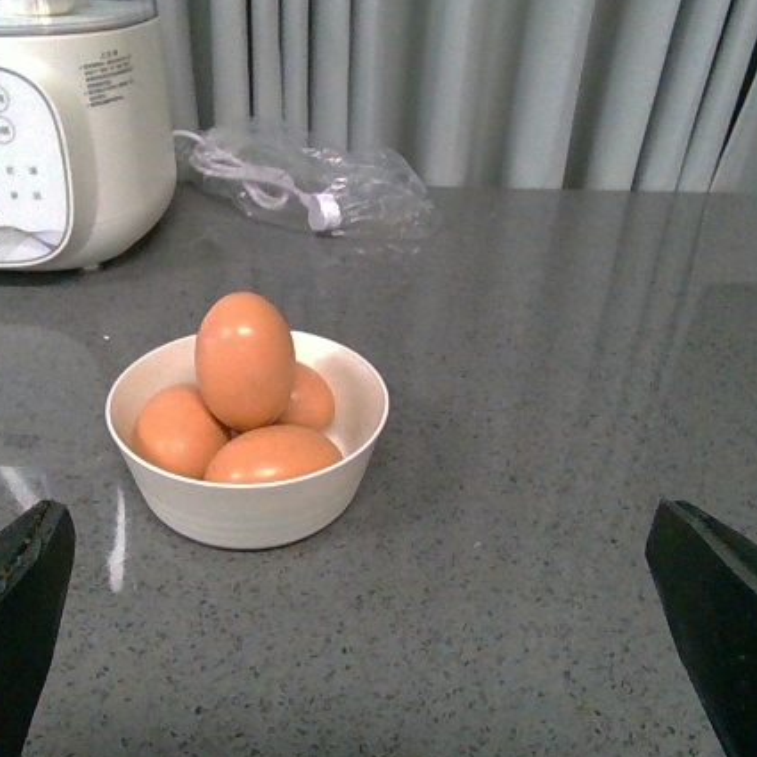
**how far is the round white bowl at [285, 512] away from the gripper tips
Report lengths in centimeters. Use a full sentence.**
Measured at the fingertips, my distance to the round white bowl at [285, 512] is 17.4 centimeters.

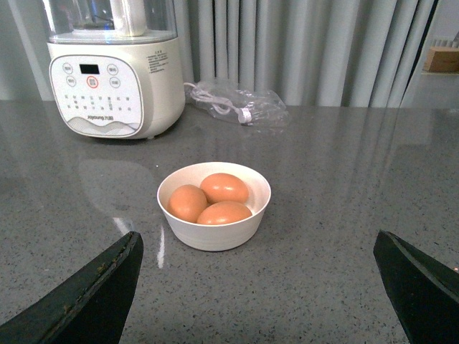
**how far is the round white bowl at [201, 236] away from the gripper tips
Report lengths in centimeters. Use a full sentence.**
Measured at the fingertips, my distance to the round white bowl at [201, 236] is 17.5 centimeters.

